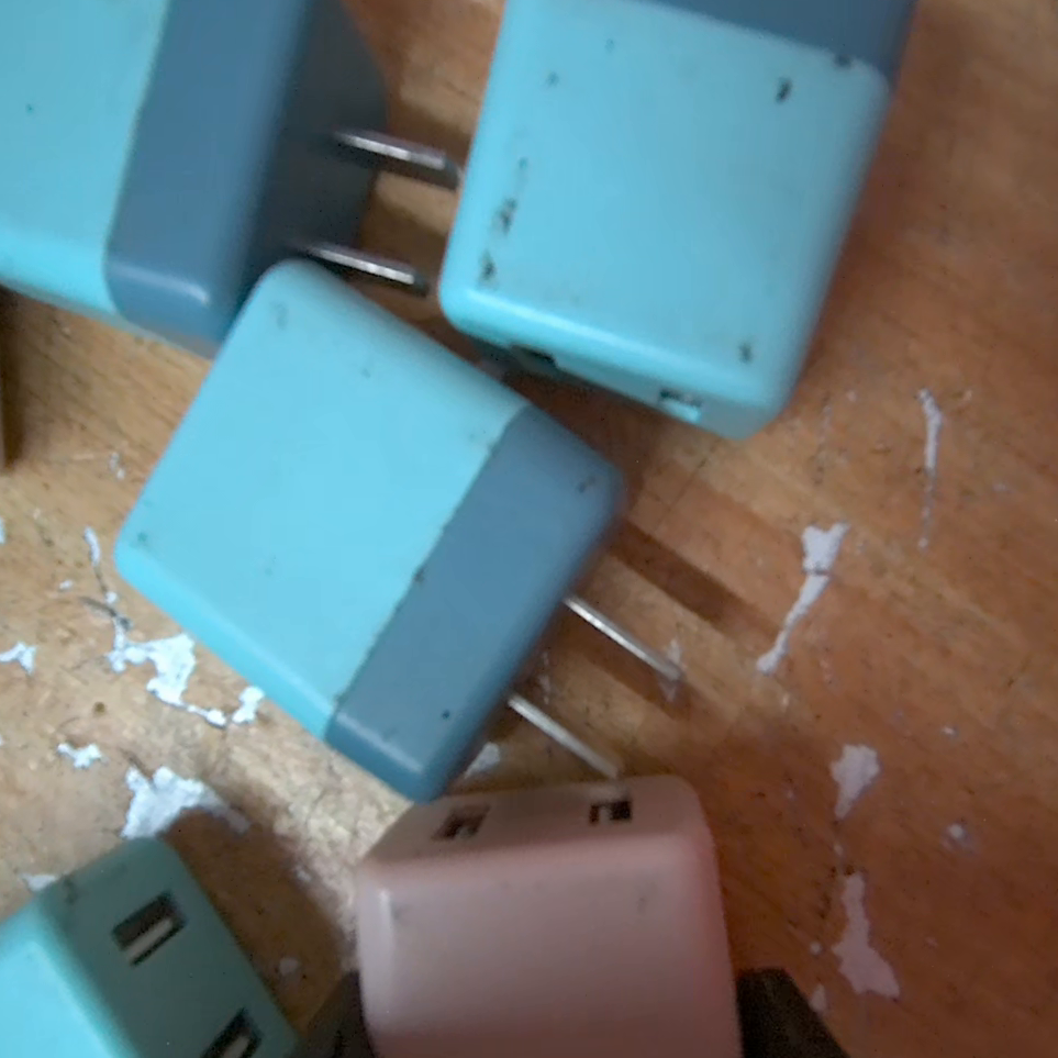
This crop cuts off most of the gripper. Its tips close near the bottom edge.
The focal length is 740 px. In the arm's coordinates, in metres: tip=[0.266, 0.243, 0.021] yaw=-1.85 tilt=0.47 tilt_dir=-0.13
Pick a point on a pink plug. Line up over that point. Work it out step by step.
Pink plug: pixel (544, 921)
Going straight down, the gripper lands at: (569, 1012)
Error right in the picture ≈ -0.001 m
Error up in the picture ≈ 0.018 m
Picture right, in the arm's axes = (cos(yaw), sin(yaw)) = (cos(-1.85), sin(-1.85)) = (-0.276, -0.961)
Picture up, in the arm's axes = (-sin(yaw), cos(yaw)) = (0.961, -0.276)
Move = error right × picture right + error up × picture up = -0.001 × (-0.276, -0.961) + 0.018 × (0.961, -0.276) = (0.018, -0.004) m
Goal = tip + move = (0.266, 0.243) + (0.018, -0.004) = (0.284, 0.239) m
Length of the move = √(0.018² + (-0.004)²) = 0.018 m
Lined up to begin with (within 0.02 m)? 0.018 < 0.02, so yes
